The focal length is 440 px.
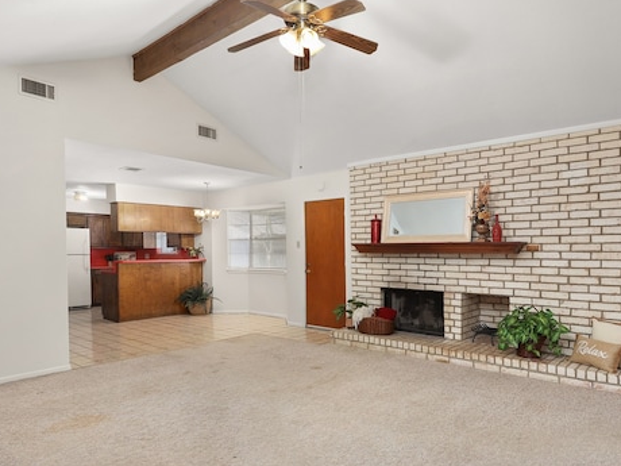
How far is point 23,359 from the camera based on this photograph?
156 inches

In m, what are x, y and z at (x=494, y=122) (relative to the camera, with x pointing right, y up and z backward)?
(1.83, 1.09, -4.36)

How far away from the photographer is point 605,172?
3.91 meters

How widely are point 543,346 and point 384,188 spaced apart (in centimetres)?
252

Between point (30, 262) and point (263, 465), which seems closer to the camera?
point (263, 465)

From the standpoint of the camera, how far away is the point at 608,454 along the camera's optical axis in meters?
2.33

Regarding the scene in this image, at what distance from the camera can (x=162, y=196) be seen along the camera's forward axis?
25.7ft

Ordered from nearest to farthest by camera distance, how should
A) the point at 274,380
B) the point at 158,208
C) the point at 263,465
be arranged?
the point at 263,465, the point at 274,380, the point at 158,208

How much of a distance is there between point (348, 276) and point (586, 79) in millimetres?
3422

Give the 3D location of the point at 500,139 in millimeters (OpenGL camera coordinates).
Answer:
(1969, 960, -4553)

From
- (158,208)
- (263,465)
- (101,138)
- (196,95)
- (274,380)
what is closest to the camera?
(263,465)

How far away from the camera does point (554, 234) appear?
418 cm

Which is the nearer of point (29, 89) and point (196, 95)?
point (29, 89)

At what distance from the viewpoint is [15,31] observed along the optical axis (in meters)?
3.12

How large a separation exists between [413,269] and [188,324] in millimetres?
3651

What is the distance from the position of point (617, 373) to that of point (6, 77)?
227 inches

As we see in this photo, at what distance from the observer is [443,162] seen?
500cm

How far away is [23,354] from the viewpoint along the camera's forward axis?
13.0 ft

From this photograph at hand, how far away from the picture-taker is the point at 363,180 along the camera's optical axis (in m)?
5.72

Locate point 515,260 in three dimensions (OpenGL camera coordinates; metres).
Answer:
(2.09, -0.28, -4.43)

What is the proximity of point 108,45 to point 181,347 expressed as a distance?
3.27 meters

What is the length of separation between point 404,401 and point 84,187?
6787 millimetres

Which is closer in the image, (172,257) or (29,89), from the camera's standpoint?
(29,89)
